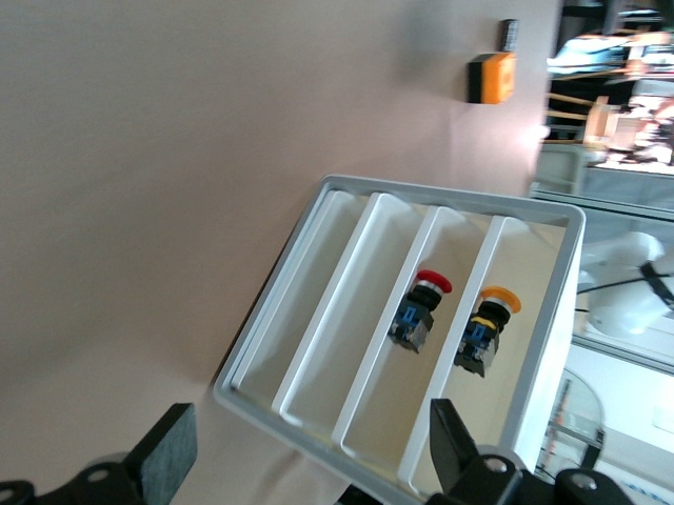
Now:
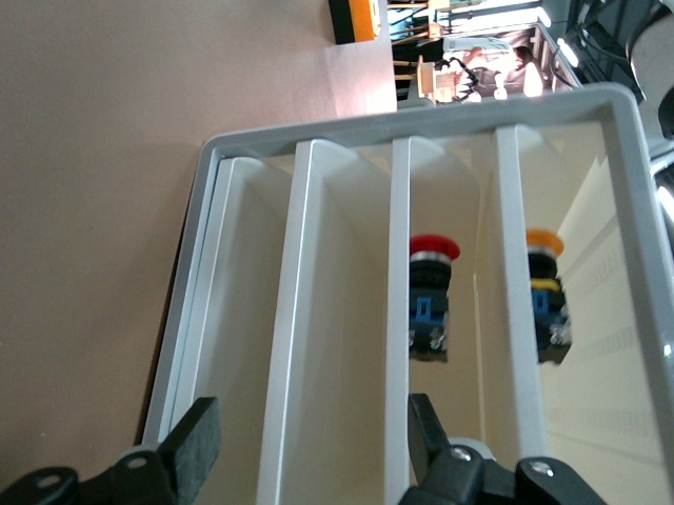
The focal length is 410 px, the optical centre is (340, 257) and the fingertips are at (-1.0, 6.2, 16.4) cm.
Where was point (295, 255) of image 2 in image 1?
[346, 261]
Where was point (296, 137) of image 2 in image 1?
[376, 188]
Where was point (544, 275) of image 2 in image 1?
[490, 317]
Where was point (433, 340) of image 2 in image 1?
[406, 333]
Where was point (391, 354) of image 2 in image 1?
[376, 332]
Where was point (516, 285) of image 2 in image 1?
[460, 315]
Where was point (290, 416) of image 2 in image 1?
[312, 360]
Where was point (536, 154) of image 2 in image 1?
[523, 237]
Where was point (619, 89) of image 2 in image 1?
[579, 209]
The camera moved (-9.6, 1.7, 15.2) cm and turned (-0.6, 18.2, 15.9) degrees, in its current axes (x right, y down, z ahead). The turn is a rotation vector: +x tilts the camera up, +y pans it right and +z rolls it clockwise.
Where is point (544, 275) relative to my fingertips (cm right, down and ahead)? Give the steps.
In image 1: (490, 317)
Lens distortion: small
Corrected for the turn = (490, 317) rotated by (0.6, -18.2, -15.9) degrees = (364, 286)
Shift in x = 364 - 544 = -180 px
Pixels from centre = 364 - 340 = 24 px
Depth = (focal length * move right - pixels from centre * move ahead) / shift = (410 * (-9.6) - 24 * 15.2) / (-180) = (-3936 - 364.8) / (-180) = -4300.8 / (-180) = 23.9 cm
Right of the camera = (x - centre x) * depth / focal length = (544 - 340) * 23.9 / 410 = 11.9 cm
Down from the camera = (y - centre y) * depth / focal length = (275 - 257) * 23.9 / 410 = 1.0 cm
Offset = (right, down, depth) - fingertips = (11.9, 1.0, 23.9) - (-1.0, 6.2, 16.4) = (12.9, -5.2, 7.5) cm
Between the fingers? no
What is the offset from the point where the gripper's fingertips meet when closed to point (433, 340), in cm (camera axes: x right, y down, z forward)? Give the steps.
In image 1: (406, 333)
Lens distortion: small
Corrected for the turn = (406, 333) rotated by (0.6, -18.2, -15.9) degrees = (294, 325)
Shift in x = 294 - 433 = -139 px
Pixels from centre = 294 - 340 = -46 px
Depth = (focal length * move right - pixels from centre * move ahead) / shift = (410 * (-9.6) - (-46) * 15.2) / (-139) = (-3936 - (-699.2)) / (-139) = -3236.8 / (-139) = 23.3 cm
Right of the camera = (x - centre x) * depth / focal length = (433 - 340) * 23.3 / 410 = 5.3 cm
Down from the camera = (y - centre y) * depth / focal length = (340 - 257) * 23.3 / 410 = 4.7 cm
Offset = (right, down, depth) - fingertips = (5.3, 4.7, 23.3) - (-1.0, 6.2, 16.4) = (6.3, -1.5, 6.9) cm
Between the fingers? no
